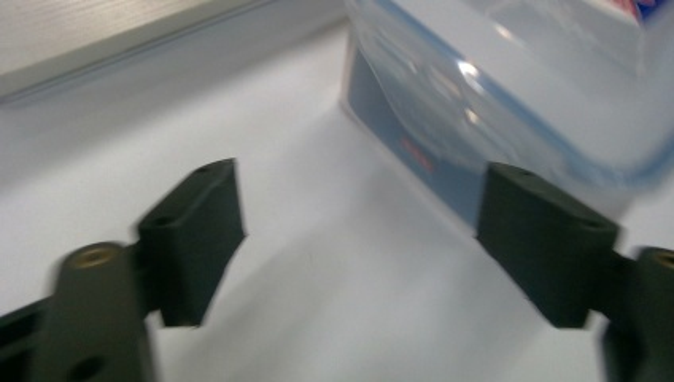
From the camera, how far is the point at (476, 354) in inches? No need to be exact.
5 in.
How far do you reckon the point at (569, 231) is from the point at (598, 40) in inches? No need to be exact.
10 in.
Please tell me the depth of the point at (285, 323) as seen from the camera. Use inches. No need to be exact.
5 in.
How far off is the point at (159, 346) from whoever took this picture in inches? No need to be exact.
5 in.
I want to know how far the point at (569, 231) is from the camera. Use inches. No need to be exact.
3 in.
